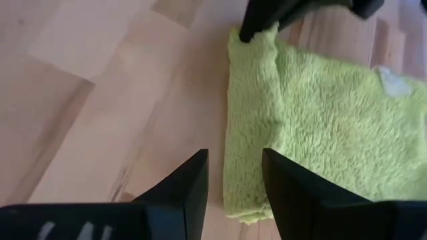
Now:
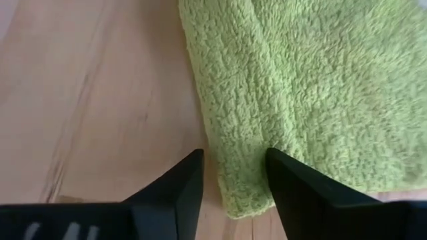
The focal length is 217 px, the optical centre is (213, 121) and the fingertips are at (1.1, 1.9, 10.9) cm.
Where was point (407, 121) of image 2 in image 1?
[371, 173]
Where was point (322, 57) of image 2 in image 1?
[318, 115]
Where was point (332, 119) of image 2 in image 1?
[318, 162]
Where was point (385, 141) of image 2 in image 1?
[355, 185]
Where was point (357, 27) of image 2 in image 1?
[344, 99]
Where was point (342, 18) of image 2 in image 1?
[335, 91]
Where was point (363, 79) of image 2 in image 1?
[344, 137]
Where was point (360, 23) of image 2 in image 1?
[346, 97]
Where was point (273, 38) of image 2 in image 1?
[289, 96]
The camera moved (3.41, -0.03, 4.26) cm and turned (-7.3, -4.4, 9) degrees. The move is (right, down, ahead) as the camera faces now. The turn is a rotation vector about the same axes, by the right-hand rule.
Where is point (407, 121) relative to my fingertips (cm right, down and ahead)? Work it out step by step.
Same point in image 1: (371, 173)
Lens distortion: small
With the camera's turn undone = (371, 173) rotated by (7.3, 4.4, -9) degrees = (400, 119)
Shift in x = 400 − 407 = -7 px, too small to triangulate
Estimated depth ≈ 13.9 cm
Right of the camera ≈ 12.6 cm
Down from the camera ≈ 0.0 cm
From the fingertips = (right, down, depth) − fingertips = (12.6, 0.0, 13.9) − (1.1, 1.9, 10.9) = (11.5, -1.9, 3.0) cm
Is that point where the fingertips would close? no
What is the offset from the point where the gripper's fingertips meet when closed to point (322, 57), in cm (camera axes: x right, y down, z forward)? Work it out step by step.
Same point in image 1: (318, 115)
Lens distortion: small
With the camera's turn undone = (318, 115) rotated by (7.3, 4.4, -9) degrees = (337, 68)
Shift in x = 337 − 322 = 15 px
Pixels from centre = 337 − 213 = 124 px
Depth = (focal length × move right − pixels from centre × move ahead) ÷ shift = (217 × 3.41 − 124 × 4.26) ÷ 15 = (739.97 − 528.24) ÷ 15 = 211.73 ÷ 15 = 14.1 cm
Right of the camera = (x − centre x) × depth ÷ focal length = (322 − 213) × 14.1 ÷ 217 = 7.1 cm
Down from the camera = (y − centre y) × depth ÷ focal length = (57 − 121) × 14.1 ÷ 217 = -4.2 cm
From the fingertips = (right, down, depth) − fingertips = (7.1, -4.2, 14.1) − (1.1, 1.9, 10.9) = (6.0, -6.1, 3.2) cm
Is that point where the fingertips would close? no
